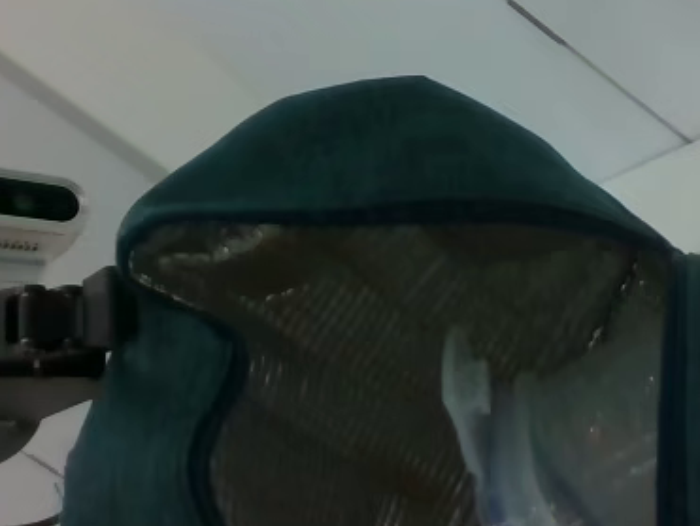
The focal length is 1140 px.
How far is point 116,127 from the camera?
1.30 m

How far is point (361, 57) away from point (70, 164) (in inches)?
23.38

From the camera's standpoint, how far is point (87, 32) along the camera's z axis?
3.586 ft

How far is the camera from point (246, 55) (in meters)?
0.94

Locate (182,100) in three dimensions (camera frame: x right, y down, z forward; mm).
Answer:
(-162, -157, 1115)

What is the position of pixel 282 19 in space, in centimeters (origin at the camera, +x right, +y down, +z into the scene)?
(-5.0, -18.1, 85.1)

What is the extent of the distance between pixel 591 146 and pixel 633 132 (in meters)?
0.05

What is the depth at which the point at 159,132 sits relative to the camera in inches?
48.57

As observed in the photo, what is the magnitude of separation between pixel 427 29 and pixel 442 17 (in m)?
0.02

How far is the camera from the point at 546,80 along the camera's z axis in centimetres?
73.3

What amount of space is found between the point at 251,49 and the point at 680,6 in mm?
413

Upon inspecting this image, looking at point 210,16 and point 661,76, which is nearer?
point 661,76

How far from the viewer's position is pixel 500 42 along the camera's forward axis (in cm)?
72.3

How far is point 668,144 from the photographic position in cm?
72.5

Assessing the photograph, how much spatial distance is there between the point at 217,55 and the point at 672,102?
43.1cm

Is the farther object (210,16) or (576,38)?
(210,16)

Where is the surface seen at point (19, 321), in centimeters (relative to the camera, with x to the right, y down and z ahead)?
(-9.4, 1.7, 33.3)

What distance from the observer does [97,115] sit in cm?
130.3

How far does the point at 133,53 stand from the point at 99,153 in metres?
0.29

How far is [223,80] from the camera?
1013mm
